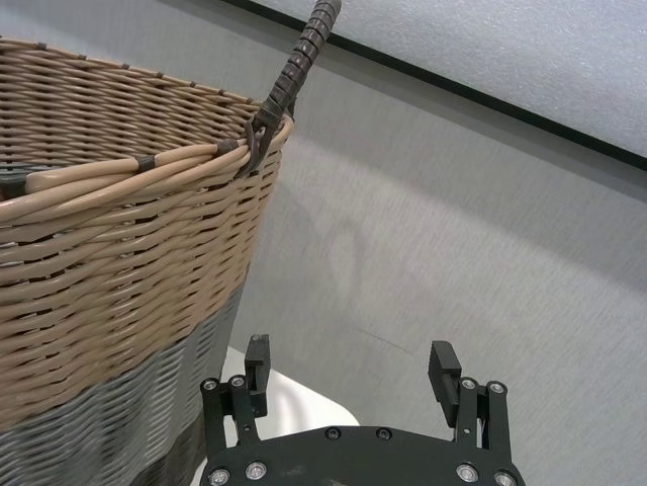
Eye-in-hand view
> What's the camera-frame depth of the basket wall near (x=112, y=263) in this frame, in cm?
About 16.3 centimetres.
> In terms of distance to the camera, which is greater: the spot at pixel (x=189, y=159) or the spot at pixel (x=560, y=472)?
The spot at pixel (x=560, y=472).
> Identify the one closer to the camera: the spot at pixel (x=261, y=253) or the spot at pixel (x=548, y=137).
The spot at pixel (x=548, y=137).
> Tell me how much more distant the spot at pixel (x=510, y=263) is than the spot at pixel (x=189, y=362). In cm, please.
About 24.1 centimetres.
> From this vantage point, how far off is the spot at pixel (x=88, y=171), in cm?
About 13.3 centimetres.
